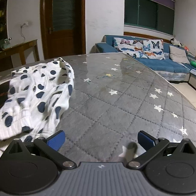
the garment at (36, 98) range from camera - 19.9 centimeters.
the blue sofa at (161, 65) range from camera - 165.0 centimeters.
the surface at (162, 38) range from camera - 246.1 centimeters.
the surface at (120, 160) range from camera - 13.1 centimeters.
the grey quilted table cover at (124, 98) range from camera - 25.0 centimeters.
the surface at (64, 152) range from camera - 14.1 centimeters.
